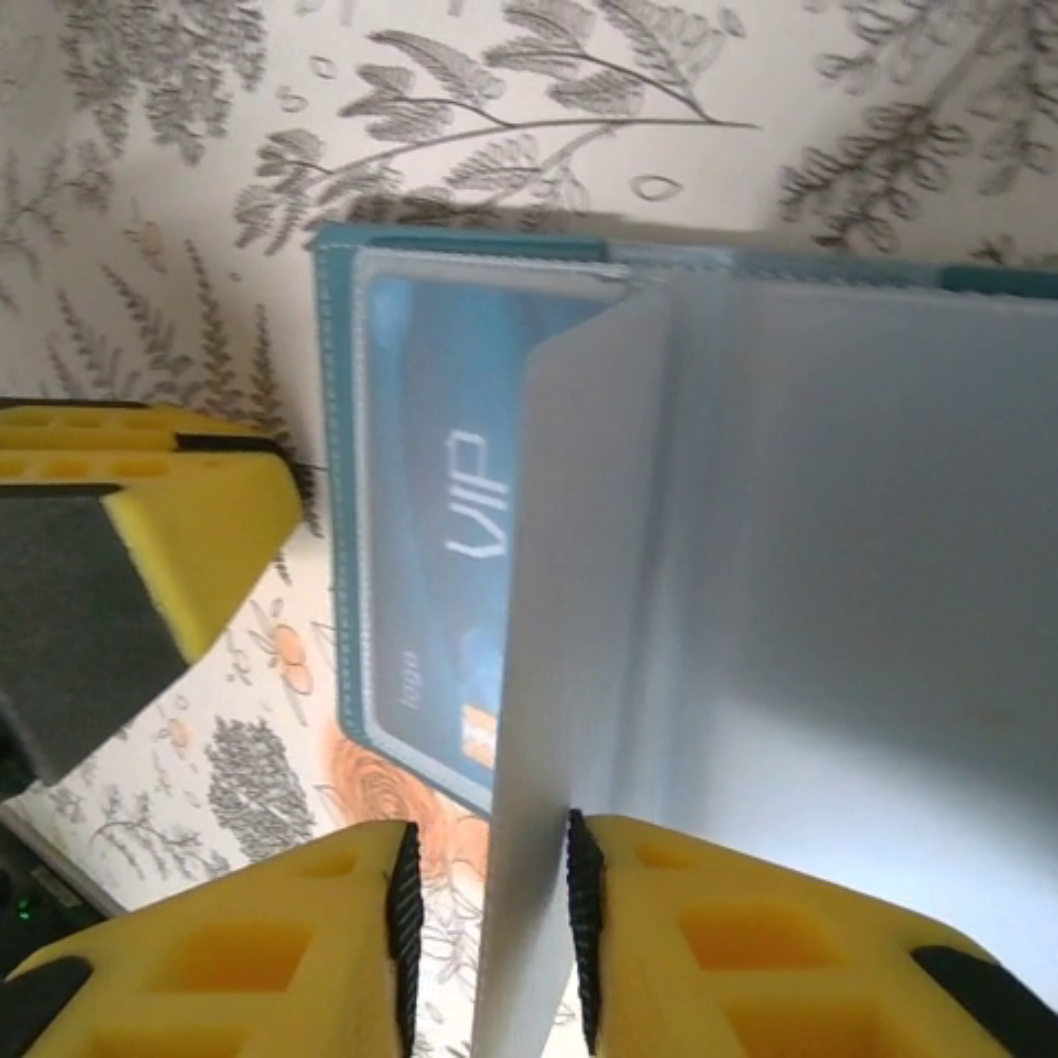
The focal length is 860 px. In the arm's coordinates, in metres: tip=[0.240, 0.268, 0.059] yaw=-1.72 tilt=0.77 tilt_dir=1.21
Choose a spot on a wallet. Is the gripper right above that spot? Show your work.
Wallet: pixel (340, 441)
Spot straight below the gripper: (682, 723)
Offset right in the picture ≈ -0.073 m
Offset up in the picture ≈ 0.030 m
Picture right, in the arm's axes = (cos(yaw), sin(yaw)) = (cos(-1.72), sin(-1.72)) = (-0.149, -0.989)
Picture up, in the arm's axes = (-sin(yaw), cos(yaw)) = (0.989, -0.149)
Move = offset right · picture right + offset up · picture up = -0.073 · (-0.149, -0.989) + 0.030 · (0.989, -0.149) = (0.041, 0.068) m
New position = tip + move = (0.240, 0.268) + (0.041, 0.068) = (0.281, 0.336) m
Distance to move = √(0.041² + 0.068²) = 0.079 m
Lined up (within 0.02 m)? 0.079 ≥ 0.02, so no
